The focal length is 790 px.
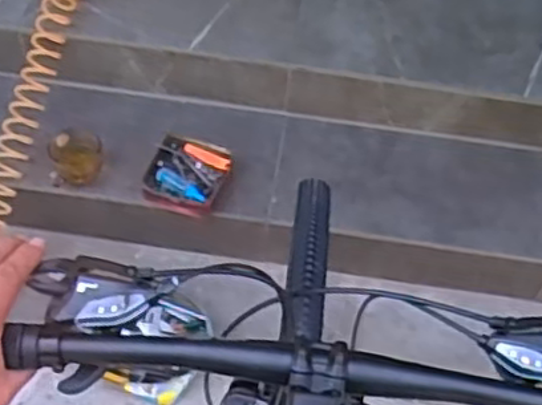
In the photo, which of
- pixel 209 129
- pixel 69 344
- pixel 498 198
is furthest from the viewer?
pixel 209 129

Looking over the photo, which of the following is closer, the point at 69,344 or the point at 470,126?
the point at 69,344

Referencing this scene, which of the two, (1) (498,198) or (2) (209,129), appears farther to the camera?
(2) (209,129)

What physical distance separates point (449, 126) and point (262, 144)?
401 mm

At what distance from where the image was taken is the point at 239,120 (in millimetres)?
1745

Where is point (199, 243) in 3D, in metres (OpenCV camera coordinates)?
(-0.148, 0.086, 1.657)

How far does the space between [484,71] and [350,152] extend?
326mm

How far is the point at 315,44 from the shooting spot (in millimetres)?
1699

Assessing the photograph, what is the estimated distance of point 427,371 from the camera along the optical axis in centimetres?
56.4

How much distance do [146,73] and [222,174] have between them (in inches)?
11.11

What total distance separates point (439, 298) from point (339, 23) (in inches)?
24.52

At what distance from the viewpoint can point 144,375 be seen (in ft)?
4.961

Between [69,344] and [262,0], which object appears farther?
[262,0]

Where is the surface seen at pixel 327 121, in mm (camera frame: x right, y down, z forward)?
(126, -180, 1760)

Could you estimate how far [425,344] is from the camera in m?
1.612

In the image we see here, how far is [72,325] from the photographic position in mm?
567

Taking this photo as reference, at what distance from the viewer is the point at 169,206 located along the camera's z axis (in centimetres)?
159.4

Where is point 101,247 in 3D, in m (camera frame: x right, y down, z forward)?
(-0.383, 0.102, 1.799)

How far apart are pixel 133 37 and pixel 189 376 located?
71.0 centimetres

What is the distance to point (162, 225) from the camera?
5.394 ft

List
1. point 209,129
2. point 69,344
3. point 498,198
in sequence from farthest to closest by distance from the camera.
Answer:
point 209,129
point 498,198
point 69,344

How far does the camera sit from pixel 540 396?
56.5 centimetres

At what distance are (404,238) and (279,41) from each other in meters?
0.496
